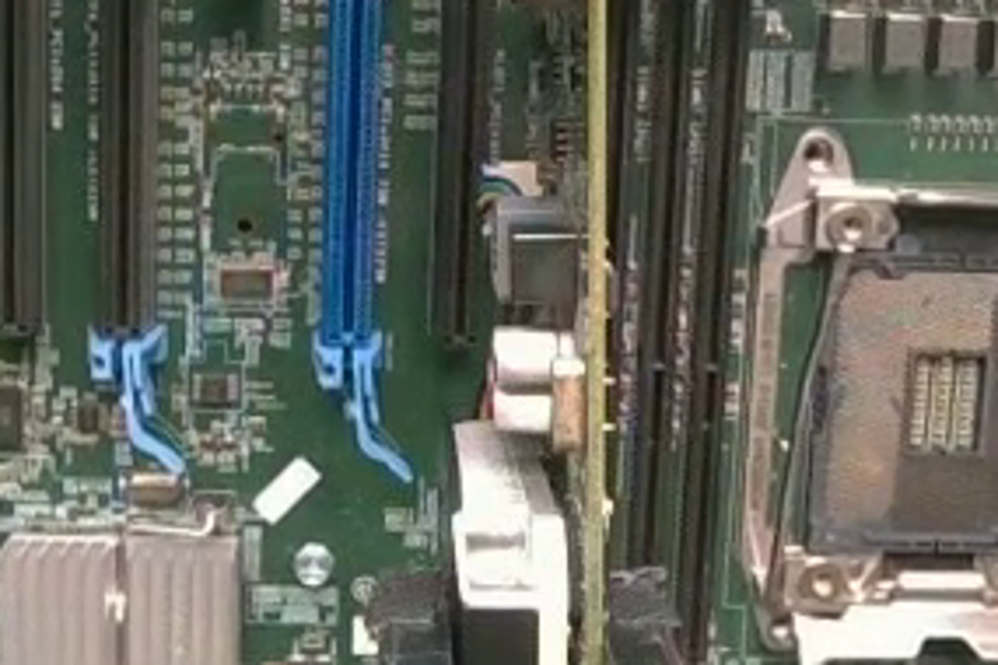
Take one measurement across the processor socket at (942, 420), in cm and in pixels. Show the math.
True size: about 8.0 cm
Endpoints: (934, 597), (954, 188)
Size in the image = sqrt((954 - 934)^2 + (597 - 188)^2) = 409 px
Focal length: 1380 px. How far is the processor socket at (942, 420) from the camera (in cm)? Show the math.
Distance from the camera = focal length * true size / size in the image = 1380 * 8.0 / 409 = 27.0 cm
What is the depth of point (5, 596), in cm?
25.7
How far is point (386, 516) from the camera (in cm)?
26.5
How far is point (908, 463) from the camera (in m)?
0.267
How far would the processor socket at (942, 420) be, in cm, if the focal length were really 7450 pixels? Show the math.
Distance from the camera = focal length * true size / size in the image = 7450 * 8.0 / 409 = 145.7 cm
